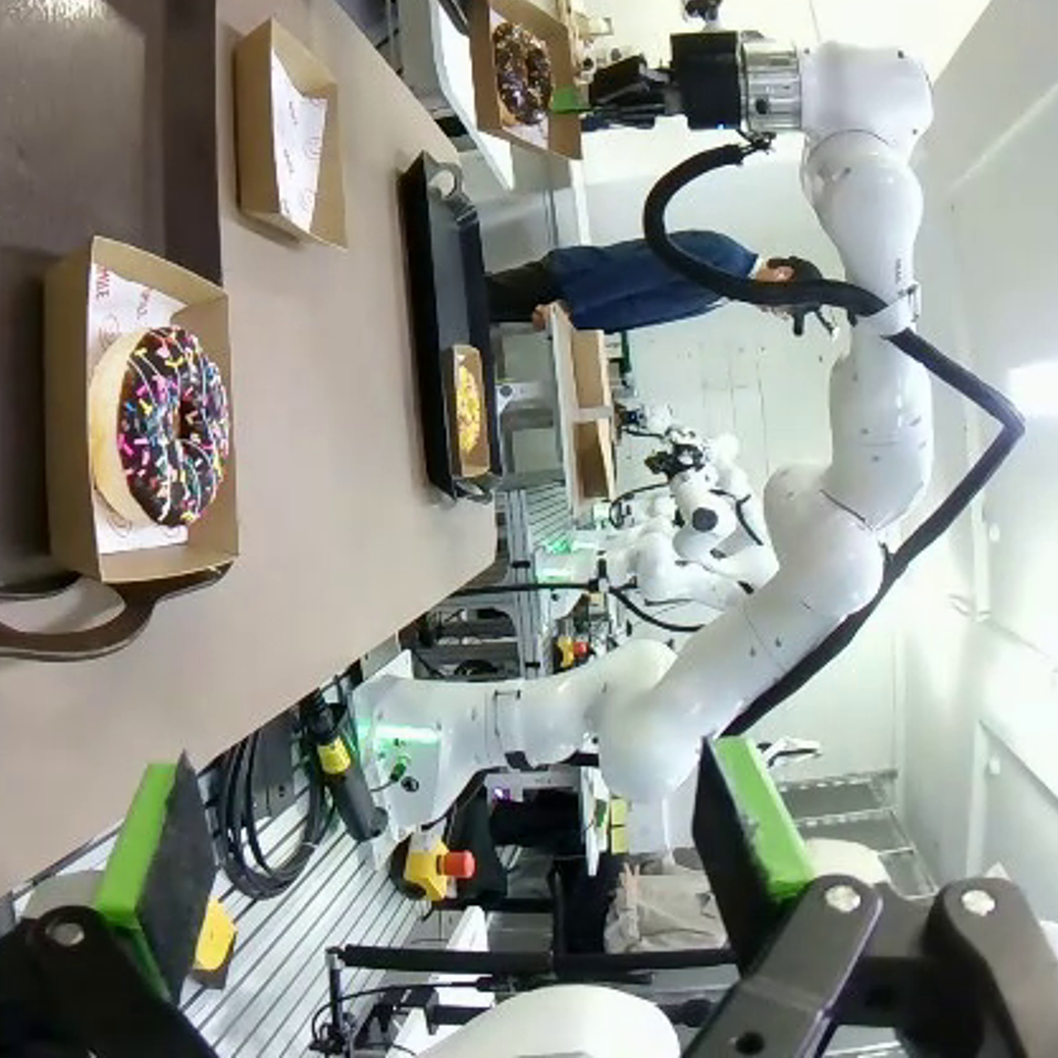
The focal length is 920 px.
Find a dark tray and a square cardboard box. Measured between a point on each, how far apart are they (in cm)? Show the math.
Dark tray: at (437, 214), depth ≈ 105.1 cm
Square cardboard box: at (496, 6), depth ≈ 73.3 cm
Offset in the image plane ≈ 12.2 cm
Depth offset = 105.1 − 73.3 = 31.8 cm
Distance = √(offset in the image plane² + depth offset²) = √(12.2² + 31.8²) = 34.1 cm
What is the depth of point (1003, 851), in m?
3.372
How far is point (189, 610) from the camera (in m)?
0.478
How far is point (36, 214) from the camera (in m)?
0.367
